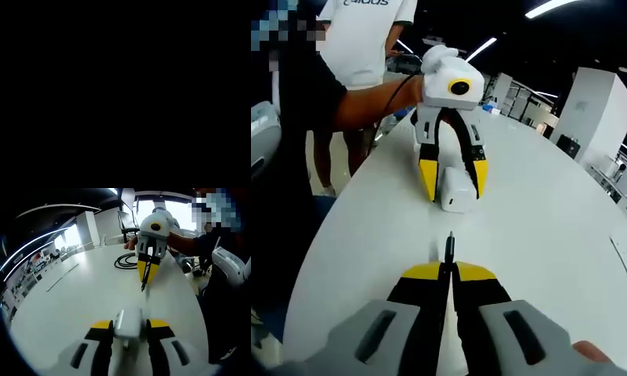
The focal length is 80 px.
Estimate the distance between the camera and the adapter at (128,323). Use inches. Just the number. Answer: 3.6
How far off is the spot at pixel (189,258) from whoever took this picture in inches? Just the number. Answer: 29.2
What depth would a depth sensor at the camera report for the spot at pixel (152,270) in inches? Just the number. Answer: 7.3
How far back is the spot at pixel (92,245) relative to the spot at pixel (108,278), as seen by the camera in inches? Just the number. Answer: 130.8
Could you check if the spot at pixel (195,292) is closer to the camera than 20 inches? True or false? Answer: False.
